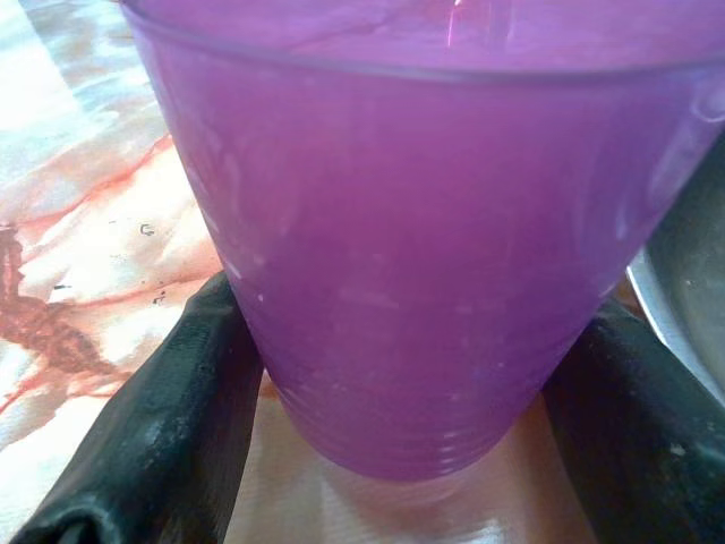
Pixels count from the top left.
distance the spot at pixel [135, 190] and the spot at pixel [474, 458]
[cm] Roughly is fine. approximately 16 centimeters
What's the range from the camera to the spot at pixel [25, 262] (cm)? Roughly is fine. approximately 16 centimeters
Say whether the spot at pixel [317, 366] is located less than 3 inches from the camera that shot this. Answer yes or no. yes
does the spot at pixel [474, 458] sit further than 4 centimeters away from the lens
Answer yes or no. yes
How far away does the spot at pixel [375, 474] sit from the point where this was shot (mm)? approximately 90 millimeters
